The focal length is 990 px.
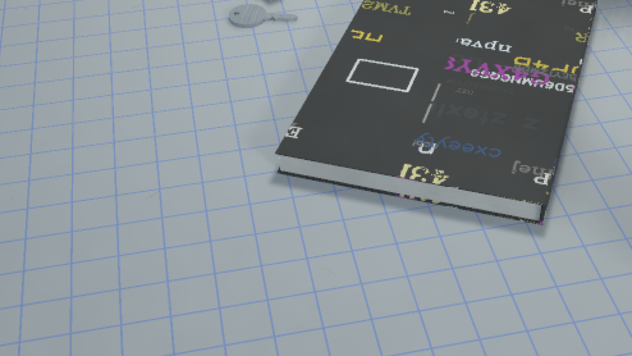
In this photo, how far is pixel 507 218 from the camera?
1.803 feet

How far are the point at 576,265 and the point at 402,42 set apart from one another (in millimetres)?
209

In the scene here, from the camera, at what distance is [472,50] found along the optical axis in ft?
2.12

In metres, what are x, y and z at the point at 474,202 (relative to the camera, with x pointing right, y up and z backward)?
(0.089, -0.014, -0.553)

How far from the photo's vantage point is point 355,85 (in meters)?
0.62

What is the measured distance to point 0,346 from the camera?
50.0 cm

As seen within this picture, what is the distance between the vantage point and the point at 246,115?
63.1cm

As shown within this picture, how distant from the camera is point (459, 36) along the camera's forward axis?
659 mm

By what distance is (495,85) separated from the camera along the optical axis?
2.024 feet

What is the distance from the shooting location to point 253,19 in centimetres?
70.8

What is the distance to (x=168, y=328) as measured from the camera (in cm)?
50.3

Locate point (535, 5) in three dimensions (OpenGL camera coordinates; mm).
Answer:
(153, 120, -684)

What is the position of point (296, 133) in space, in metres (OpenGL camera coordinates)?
(-0.012, 0.026, -0.590)
